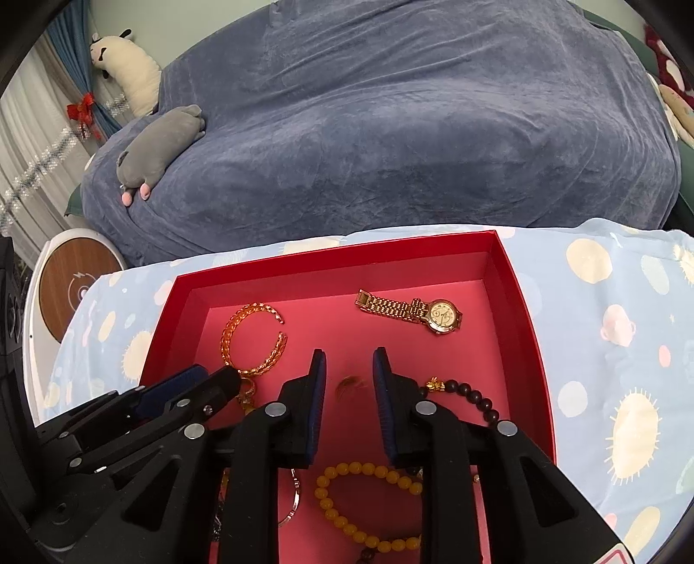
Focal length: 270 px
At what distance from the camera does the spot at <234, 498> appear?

4.3 cm.

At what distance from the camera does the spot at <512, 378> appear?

12.4 cm.

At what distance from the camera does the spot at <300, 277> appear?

18.3 cm.

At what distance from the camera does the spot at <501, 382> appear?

13.4 cm.

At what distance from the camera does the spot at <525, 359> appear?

10.7 cm.

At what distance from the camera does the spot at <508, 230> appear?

19.5 cm.

